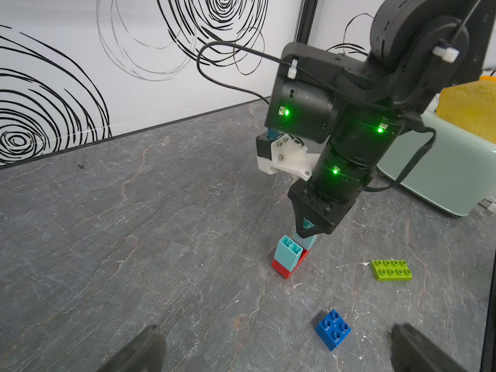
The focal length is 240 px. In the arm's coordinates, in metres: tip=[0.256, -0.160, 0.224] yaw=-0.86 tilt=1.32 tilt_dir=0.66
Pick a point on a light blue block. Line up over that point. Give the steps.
Light blue block: at (288, 254)
Where the gripper would land: below the picture
Gap right in the picture ≈ 0.049 m
Gap up in the picture ≈ 0.163 m
Picture right, in the arm's axes = (cos(yaw), sin(yaw)) = (cos(-0.86), sin(-0.86)) = (0.652, -0.758)
Picture up, in the arm's axes = (-sin(yaw), cos(yaw)) = (0.758, 0.652)
Move = gap right * picture right + gap up * picture up = 0.049 * (0.652, -0.758) + 0.163 * (0.758, 0.652) = (0.156, 0.069) m
Goal = tip + move = (0.256, -0.160) + (0.156, 0.069) = (0.412, -0.091) m
Distance to move = sqrt(0.156^2 + 0.069^2) = 0.171 m
Lined up to begin with (within 0.02 m)? 0.171 >= 0.02, so no
